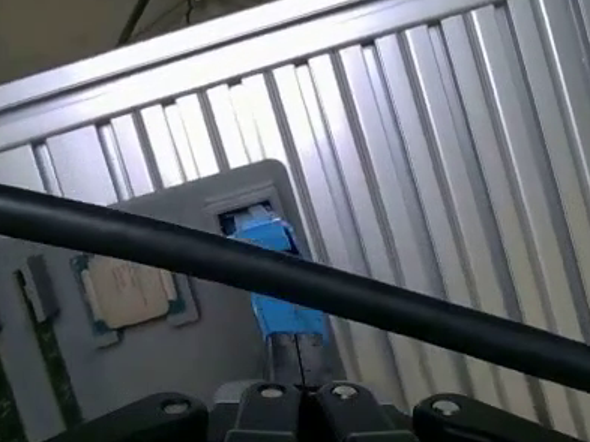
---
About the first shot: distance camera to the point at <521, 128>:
353 millimetres
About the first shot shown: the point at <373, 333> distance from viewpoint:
357 millimetres
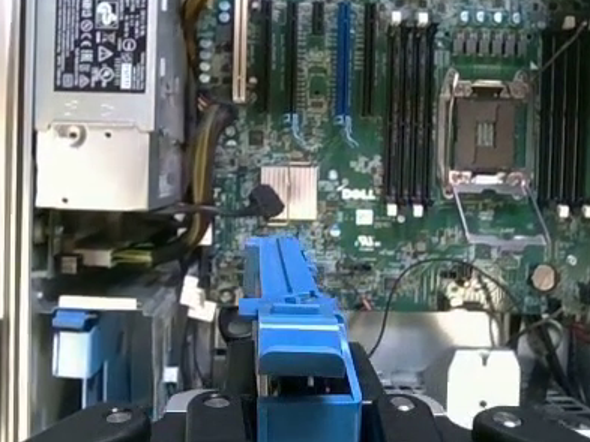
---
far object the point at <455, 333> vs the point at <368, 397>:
The point at <455, 333>
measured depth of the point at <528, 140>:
488 millimetres
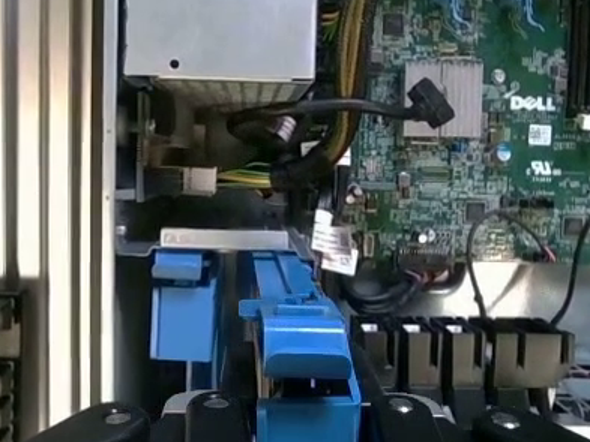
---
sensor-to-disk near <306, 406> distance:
114 millimetres
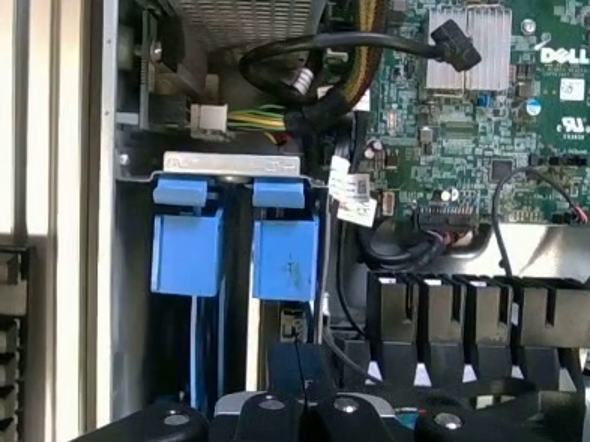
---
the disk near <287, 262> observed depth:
195 millimetres
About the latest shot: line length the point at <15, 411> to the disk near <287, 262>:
229 millimetres
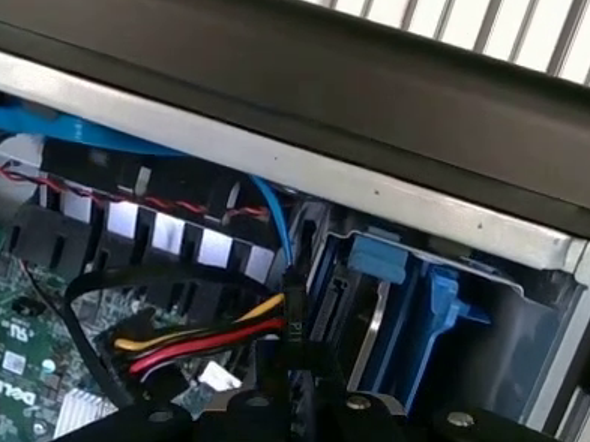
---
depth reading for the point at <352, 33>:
156 millimetres
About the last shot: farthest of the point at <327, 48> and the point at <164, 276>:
The point at <164, 276>
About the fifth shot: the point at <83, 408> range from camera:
339 millimetres
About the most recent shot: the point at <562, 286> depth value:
172 millimetres
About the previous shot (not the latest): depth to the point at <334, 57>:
319 millimetres
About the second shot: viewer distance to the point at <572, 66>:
485 millimetres
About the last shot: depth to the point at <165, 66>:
156 millimetres
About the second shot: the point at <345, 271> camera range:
484 millimetres
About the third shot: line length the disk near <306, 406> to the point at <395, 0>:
281 millimetres
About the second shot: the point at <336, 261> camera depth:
483 millimetres
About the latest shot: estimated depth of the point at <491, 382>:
213 millimetres
